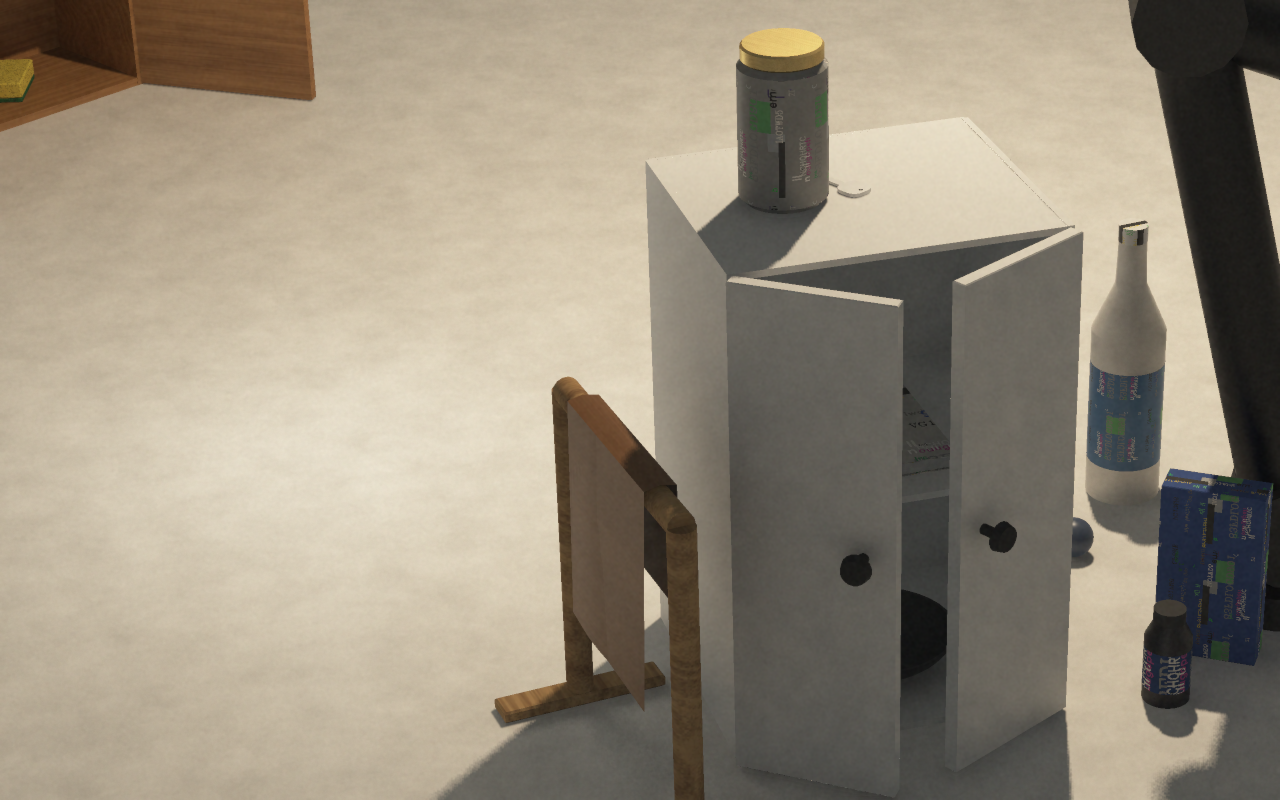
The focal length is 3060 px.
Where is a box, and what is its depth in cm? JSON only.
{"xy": [1216, 560], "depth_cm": 284.2}
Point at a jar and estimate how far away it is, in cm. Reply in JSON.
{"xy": [782, 120], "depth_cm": 260.8}
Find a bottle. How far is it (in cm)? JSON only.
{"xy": [1167, 657], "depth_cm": 279.3}
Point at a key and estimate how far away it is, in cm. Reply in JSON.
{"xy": [851, 187], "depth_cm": 269.3}
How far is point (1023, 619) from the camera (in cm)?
272.7
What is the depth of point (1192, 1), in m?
2.659
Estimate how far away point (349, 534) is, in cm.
315.8
